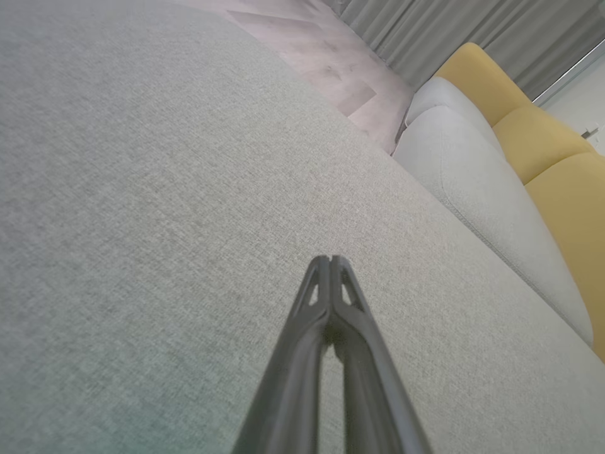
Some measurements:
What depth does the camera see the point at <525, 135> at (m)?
1.789 m
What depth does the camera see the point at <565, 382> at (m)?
0.272 m
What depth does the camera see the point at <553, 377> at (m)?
0.262 m
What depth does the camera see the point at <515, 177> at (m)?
1.156 m
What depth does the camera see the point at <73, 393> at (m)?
0.102 m
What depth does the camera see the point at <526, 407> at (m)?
0.214 m
